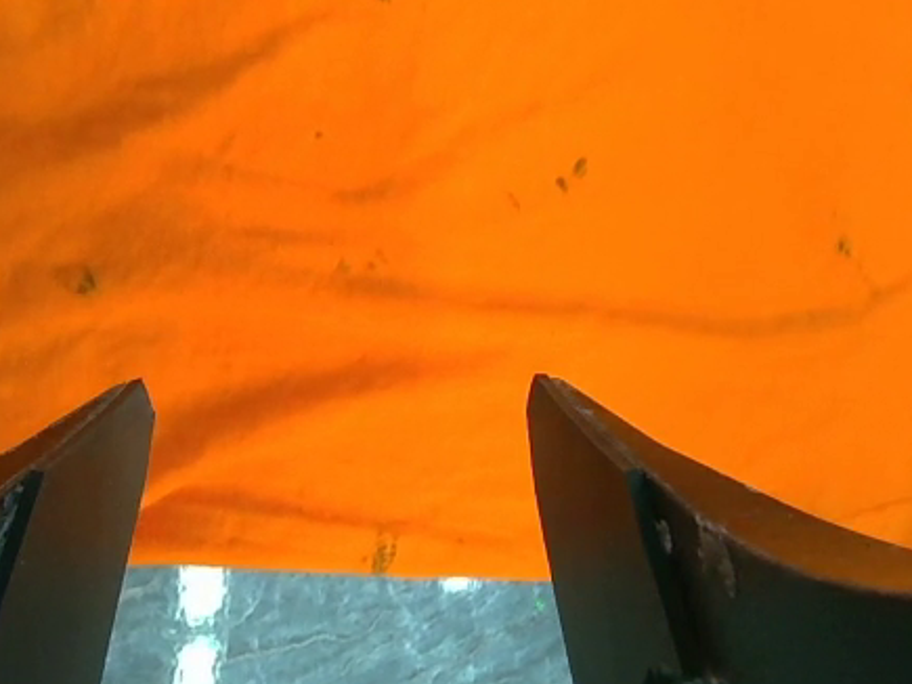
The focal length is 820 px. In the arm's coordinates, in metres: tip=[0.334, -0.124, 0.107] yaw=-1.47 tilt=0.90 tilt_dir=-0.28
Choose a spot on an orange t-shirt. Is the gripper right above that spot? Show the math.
Orange t-shirt: at (355, 171)
Spot straight below the gripper: (199, 347)
Offset right in the image ≈ 0.047 m
Offset up in the image ≈ 0.050 m
Image right, in the arm's axes = (cos(yaw), sin(yaw)) = (cos(-1.47), sin(-1.47)) = (0.101, -0.995)
Image up, in the arm's axes = (-sin(yaw), cos(yaw)) = (0.995, 0.101)
Move = offset right * image right + offset up * image up = 0.047 * (0.101, -0.995) + 0.050 * (0.995, 0.101) = (0.054, -0.042) m
New position = tip + move = (0.334, -0.124) + (0.054, -0.042) = (0.388, -0.166) m
Distance to move = sqrt(0.054^2 + (-0.042)^2) = 0.068 m
Lined up (within 0.02 m)? 0.068 >= 0.02, so no
